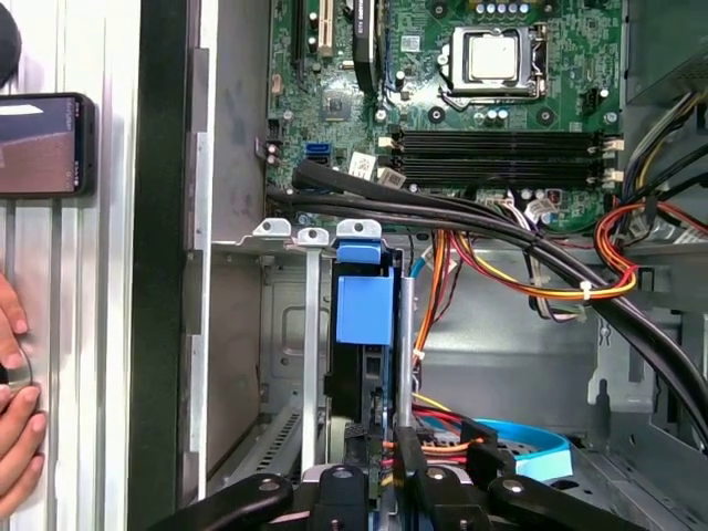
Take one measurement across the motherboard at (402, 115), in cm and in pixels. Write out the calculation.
Physical size ≈ 24.7 cm
Edges: (269, 115), (621, 115)
Size in the image = 621 − 269 = 352 px
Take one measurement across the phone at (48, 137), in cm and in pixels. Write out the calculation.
Physical size ≈ 7.9 cm
Edges: (48, 94), (48, 197)
Size in the image = 197 − 94 = 103 px
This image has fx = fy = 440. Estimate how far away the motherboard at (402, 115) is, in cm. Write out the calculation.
Distance from the camera = focal length × physical size / size in the image = 440 × 24.7 / 352 = 30.9 cm
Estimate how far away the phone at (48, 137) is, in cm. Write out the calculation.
Distance from the camera = focal length × physical size / size in the image = 440 × 7.9 / 103 = 33.7 cm
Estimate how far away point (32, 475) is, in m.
0.340
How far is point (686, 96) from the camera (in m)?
0.284
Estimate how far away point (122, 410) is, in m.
0.343
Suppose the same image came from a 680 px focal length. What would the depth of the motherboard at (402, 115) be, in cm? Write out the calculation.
Distance from the camera = focal length × physical size / size in the image = 680 × 24.7 / 352 = 47.7 cm
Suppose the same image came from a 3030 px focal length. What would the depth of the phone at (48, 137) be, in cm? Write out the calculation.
Distance from the camera = focal length × physical size / size in the image = 3030 × 7.9 / 103 = 232.4 cm
